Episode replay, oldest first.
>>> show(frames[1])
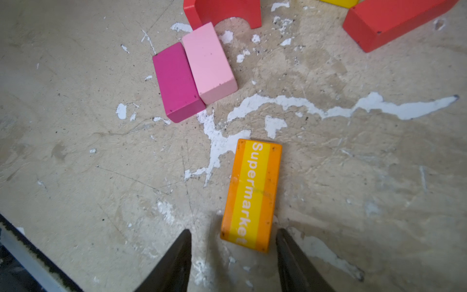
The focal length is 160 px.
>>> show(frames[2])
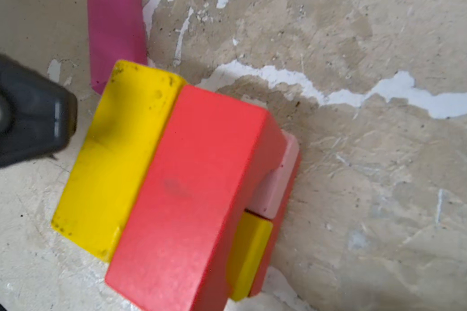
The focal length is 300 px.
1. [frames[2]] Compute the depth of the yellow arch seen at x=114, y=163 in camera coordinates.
9.4 centimeters
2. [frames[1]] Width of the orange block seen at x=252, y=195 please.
2.8 centimeters
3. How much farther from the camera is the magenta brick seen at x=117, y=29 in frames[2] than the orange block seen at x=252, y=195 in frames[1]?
7.3 centimeters
